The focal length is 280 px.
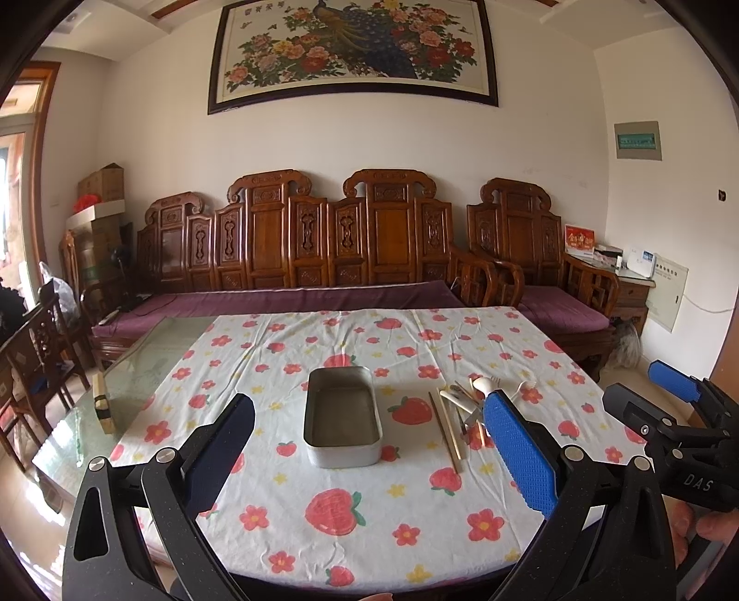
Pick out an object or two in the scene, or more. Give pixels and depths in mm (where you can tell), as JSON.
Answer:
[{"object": "side cabinet", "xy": [633, 287]}, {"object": "strawberry-print tablecloth", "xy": [370, 499], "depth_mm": 339}, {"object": "small block", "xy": [102, 407]}, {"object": "empty grey metal tin", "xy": [343, 417], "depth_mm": 496}, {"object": "carved wooden sofa", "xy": [324, 259], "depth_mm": 1509}]

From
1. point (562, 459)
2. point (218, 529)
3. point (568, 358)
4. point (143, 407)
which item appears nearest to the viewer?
point (562, 459)

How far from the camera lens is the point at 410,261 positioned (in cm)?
152.2

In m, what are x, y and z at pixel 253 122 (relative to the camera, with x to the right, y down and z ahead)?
(-0.676, -1.126, 1.283)

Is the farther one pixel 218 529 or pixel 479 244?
pixel 479 244

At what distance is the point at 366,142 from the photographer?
1375mm

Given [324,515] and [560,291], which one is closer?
[324,515]

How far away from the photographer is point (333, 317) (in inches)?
35.17

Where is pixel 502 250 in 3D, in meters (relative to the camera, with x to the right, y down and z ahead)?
(0.782, -0.376, 1.515)

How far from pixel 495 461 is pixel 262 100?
1894 mm

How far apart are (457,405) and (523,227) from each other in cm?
141.9

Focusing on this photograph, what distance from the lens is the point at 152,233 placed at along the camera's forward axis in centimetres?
143.7

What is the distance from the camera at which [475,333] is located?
79.1 centimetres

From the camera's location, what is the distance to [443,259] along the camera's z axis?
1520 mm

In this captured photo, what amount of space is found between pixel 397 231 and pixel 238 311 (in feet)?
3.014

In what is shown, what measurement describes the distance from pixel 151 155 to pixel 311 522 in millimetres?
2192

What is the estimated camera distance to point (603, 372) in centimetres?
120.1

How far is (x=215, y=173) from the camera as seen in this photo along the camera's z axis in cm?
138.7
